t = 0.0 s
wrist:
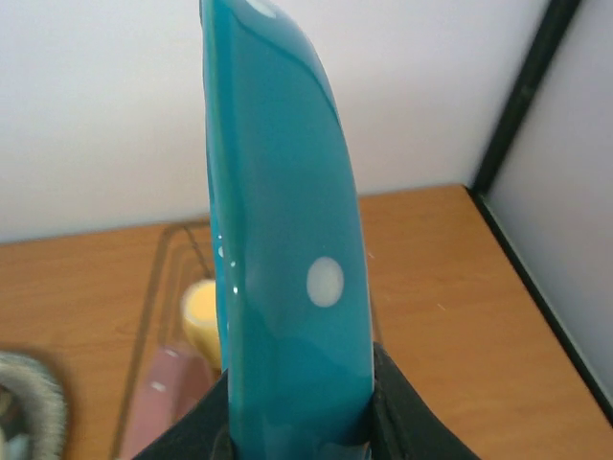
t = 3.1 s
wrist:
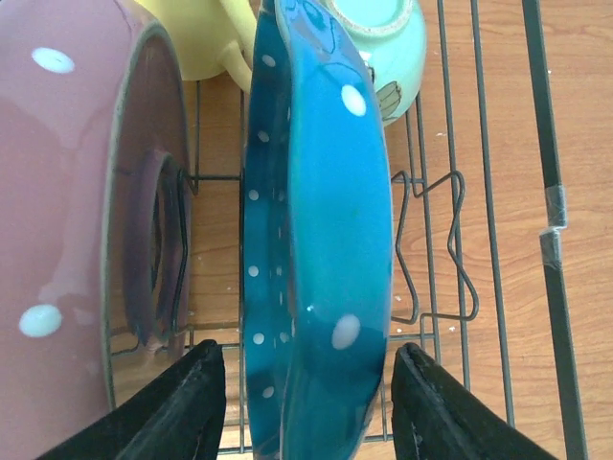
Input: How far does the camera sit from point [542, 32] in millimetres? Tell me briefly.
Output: I'd estimate 340 mm.
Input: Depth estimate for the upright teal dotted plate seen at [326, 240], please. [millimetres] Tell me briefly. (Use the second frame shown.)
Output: It's roughly 73 mm from the lens.
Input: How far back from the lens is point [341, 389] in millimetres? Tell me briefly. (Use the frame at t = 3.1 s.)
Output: Estimated at 79 mm.
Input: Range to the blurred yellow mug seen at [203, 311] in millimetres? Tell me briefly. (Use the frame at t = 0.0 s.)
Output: Roughly 409 mm.
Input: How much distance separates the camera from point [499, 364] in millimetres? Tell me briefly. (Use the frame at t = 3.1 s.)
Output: Roughly 284 mm from the viewpoint.
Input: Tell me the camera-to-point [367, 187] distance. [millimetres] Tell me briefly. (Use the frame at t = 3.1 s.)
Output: It's about 78 mm away.
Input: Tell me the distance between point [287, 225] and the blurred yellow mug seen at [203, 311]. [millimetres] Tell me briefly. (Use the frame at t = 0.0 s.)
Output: About 369 mm apart.
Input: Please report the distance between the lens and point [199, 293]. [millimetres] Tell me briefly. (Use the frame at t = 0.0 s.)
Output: It's about 422 mm away.
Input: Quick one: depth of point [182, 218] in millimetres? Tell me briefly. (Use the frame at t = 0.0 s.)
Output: It's about 671 mm away.
